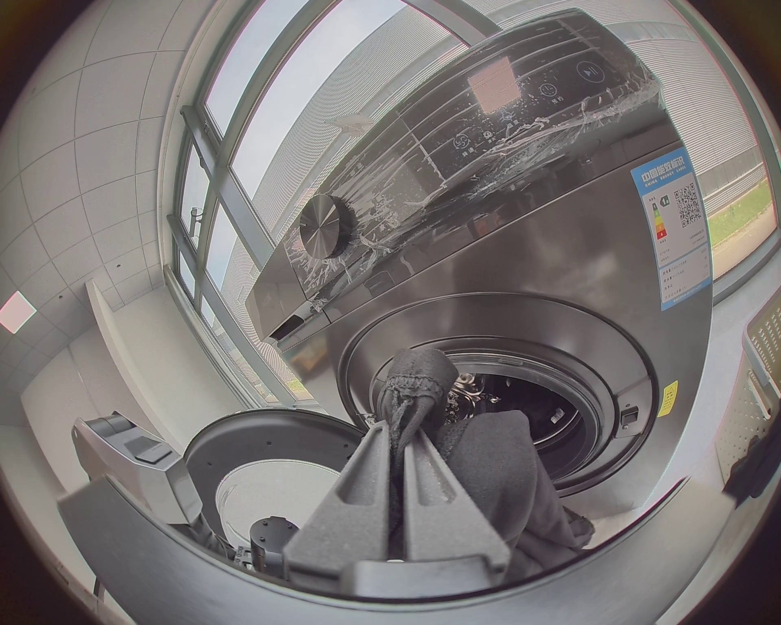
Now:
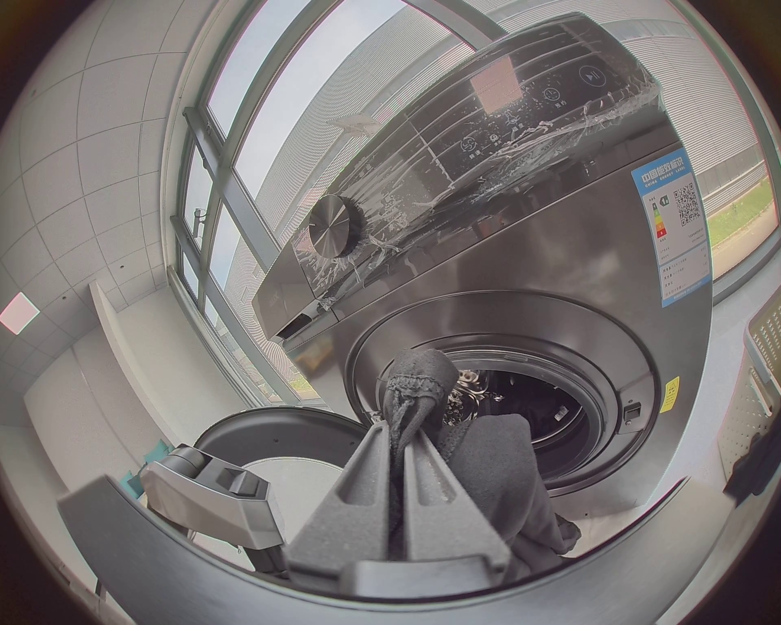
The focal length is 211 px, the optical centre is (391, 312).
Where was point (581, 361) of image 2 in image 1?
[578, 365]
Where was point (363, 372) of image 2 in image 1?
[357, 374]
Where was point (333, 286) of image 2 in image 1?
[325, 287]
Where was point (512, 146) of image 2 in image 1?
[507, 143]
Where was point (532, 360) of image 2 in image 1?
[527, 364]
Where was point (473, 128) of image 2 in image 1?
[467, 125]
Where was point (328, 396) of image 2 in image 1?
[322, 398]
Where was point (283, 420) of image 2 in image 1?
[276, 422]
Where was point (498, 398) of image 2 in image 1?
[494, 400]
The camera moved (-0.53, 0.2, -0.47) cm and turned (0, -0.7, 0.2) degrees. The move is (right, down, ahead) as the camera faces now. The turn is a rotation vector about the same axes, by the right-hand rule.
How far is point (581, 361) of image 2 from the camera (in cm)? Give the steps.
Match in image 1: (578, 365)
Lens distortion: too large to triangulate
Depth ≈ 15.7 cm
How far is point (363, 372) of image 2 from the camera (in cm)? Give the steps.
Match in image 1: (357, 374)
Lens distortion: small
With the camera's turn undone = (357, 374) rotated by (0, 0.7, -0.2) degrees = (360, 374)
Disparity in x = 360 − 363 = -3 px, too small to triangulate
Depth ≈ 30.5 cm
